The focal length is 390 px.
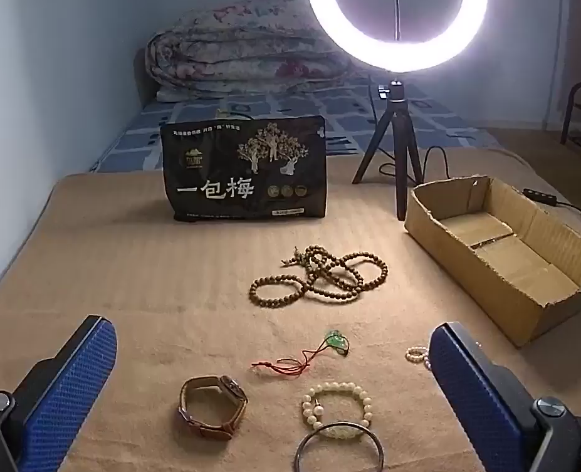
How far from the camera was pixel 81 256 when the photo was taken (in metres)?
0.488

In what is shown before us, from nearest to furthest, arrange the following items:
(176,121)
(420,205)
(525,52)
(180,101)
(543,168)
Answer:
(420,205) → (176,121) → (180,101) → (543,168) → (525,52)

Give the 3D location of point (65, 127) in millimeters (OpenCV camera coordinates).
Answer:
(-459, -218, 671)

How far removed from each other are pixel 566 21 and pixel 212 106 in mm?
2086

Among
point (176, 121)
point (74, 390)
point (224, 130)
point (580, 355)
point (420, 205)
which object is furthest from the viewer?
point (176, 121)

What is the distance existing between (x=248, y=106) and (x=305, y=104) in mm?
174

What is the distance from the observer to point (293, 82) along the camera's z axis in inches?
48.89

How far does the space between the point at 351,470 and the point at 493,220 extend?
43.5 cm

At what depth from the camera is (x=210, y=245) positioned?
0.516 m

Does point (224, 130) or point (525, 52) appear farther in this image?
point (525, 52)

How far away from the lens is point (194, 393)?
32.5 cm

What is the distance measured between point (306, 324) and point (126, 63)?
3.362 ft

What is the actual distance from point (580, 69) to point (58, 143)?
8.683ft

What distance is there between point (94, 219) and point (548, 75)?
2369 mm

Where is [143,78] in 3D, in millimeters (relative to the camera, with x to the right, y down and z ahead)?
(-515, -555, 1213)

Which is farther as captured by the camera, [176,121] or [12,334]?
[176,121]

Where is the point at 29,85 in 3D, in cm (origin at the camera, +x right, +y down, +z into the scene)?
(-45.3, -25.7, 52.3)

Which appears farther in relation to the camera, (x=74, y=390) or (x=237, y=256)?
(x=237, y=256)

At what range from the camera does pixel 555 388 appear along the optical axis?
29.9 cm

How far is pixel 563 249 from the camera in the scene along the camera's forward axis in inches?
16.75

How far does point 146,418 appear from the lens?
0.300 meters

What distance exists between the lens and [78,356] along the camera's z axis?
8.5cm

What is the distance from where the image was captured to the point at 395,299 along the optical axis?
423 mm
